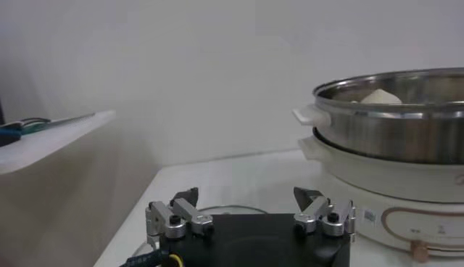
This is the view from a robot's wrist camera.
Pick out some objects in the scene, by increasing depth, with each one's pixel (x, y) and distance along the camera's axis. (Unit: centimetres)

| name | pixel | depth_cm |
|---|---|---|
| stainless steel steamer pot | [428, 127] | 26.5 |
| white electric cooker | [418, 209] | 30.1 |

